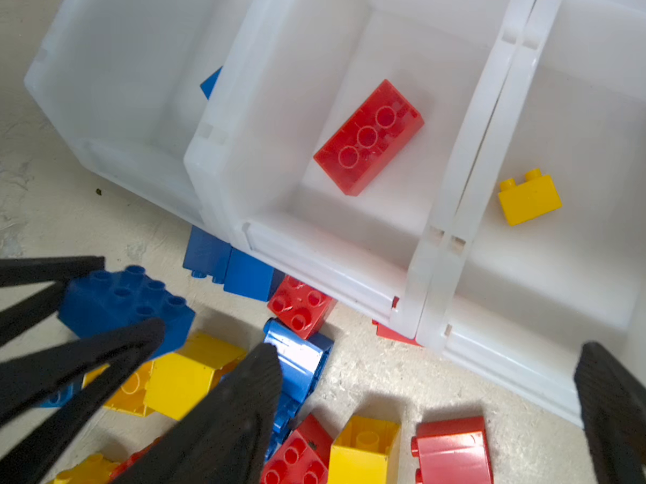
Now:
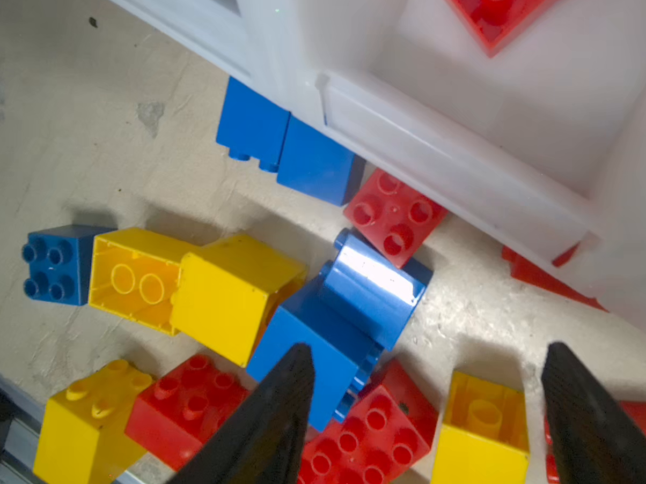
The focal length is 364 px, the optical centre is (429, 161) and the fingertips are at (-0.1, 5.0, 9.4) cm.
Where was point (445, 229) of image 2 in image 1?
[339, 309]
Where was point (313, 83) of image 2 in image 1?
[240, 228]
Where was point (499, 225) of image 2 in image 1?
[358, 301]
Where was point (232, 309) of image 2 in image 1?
[189, 385]
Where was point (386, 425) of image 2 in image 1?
[298, 459]
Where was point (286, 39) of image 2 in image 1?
[223, 209]
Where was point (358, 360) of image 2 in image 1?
[276, 409]
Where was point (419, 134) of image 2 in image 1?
[302, 251]
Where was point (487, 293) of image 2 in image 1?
[370, 352]
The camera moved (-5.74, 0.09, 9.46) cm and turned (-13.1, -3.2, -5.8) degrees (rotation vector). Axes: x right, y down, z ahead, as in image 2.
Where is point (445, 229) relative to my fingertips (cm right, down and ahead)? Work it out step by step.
Same point in image 1: (339, 309)
Lens distortion: small
With the camera's turn undone = (339, 309) rotated by (13.1, 3.2, 5.8) degrees = (356, 210)
Shift in x = 356 - 445 = -89 px
Pixels from centre = 356 - 429 = -73 px
Depth = (focal length * move right - pixels from centre * move ahead) / shift = (364 * (-5.74) - (-73) * 9.46) / (-89) = (-2089.36 - (-690.58)) / (-89) = -1398.78 / (-89) = 15.7 cm
Right of the camera: about 0.7 cm
Down from the camera: about 2.7 cm
Offset = (right, down, depth) - fingertips = (0.7, 2.7, 15.7) - (-0.1, 5.0, 9.4) = (0.8, -2.3, 6.3) cm
Would the fingertips close on that exact spot? no
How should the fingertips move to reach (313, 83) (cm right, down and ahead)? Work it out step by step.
Same point in image 1: (240, 228)
Lens distortion: small
With the camera's turn undone = (240, 228) rotated by (13.1, 3.2, 5.8) degrees = (265, 126)
Shift in x = 265 - 313 = -48 px
Pixels from centre = 265 - 429 = -164 px
Depth = (focal length * move right - pixels from centre * move ahead) / shift = (364 * (-5.74) - (-164) * 9.46) / (-48) = (-2089.36 - (-1551.44)) / (-48) = -537.92 / (-48) = 11.2 cm
Right of the camera = (x - centre x) * depth / focal length = (313 - 429) * 11.2 / 364 = -3.6 cm
Down from the camera = (y - centre y) * depth / focal length = (83 - 161) * 11.2 / 364 = -2.4 cm
Offset = (right, down, depth) - fingertips = (-3.6, -2.4, 11.2) - (-0.1, 5.0, 9.4) = (-3.5, -7.4, 1.8) cm
Would the fingertips close on that exact spot? no
